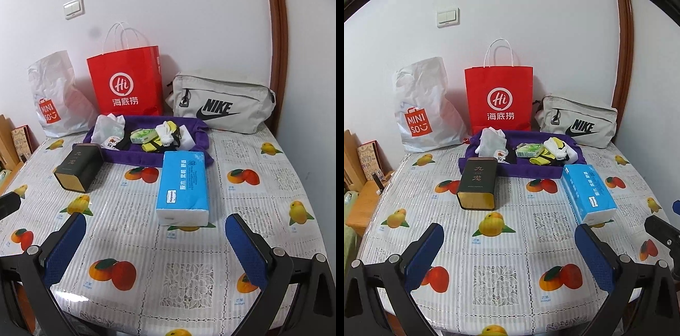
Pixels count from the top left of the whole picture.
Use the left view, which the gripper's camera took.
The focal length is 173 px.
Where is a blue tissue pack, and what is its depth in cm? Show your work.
Position in the image: (183, 182)
Edges: (158, 188), (207, 188)
Span in pixels = 207 - 158 = 49 px
Physical span ≈ 8.7 cm
Depth = focal length × physical span / span in pixels = 173 × 8.7 / 49 = 30.7 cm
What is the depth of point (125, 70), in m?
0.49
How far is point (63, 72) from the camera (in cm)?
46.0
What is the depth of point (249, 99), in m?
0.47
